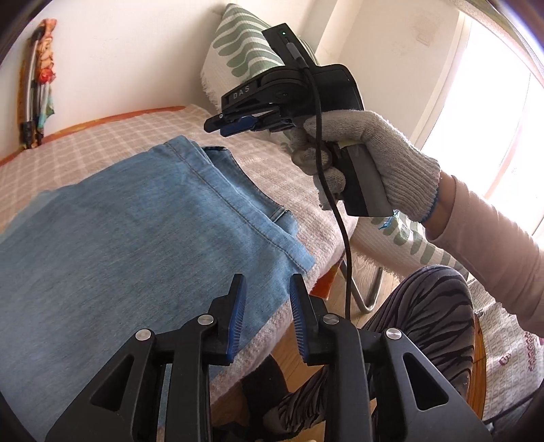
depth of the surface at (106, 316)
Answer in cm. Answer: 11.6 cm.
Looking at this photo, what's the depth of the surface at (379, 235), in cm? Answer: 42.9 cm.
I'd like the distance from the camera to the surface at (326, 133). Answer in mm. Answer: 143 mm.
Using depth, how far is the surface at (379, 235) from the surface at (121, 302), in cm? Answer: 47.9 cm.
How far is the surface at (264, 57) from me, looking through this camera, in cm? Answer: 45.6 cm.
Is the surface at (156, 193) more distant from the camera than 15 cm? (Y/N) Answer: Y.
